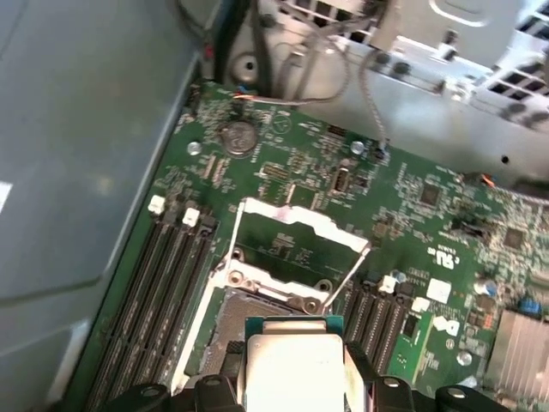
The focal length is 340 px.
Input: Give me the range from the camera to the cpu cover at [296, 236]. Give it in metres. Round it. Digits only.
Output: 0.20
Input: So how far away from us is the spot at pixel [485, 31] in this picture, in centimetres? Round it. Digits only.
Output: 13
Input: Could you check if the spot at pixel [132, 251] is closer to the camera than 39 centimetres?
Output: Yes
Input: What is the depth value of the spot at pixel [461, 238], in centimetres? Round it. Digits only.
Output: 21
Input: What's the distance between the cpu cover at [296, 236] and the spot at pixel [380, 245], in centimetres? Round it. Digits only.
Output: 5
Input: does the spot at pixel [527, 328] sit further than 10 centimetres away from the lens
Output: Yes
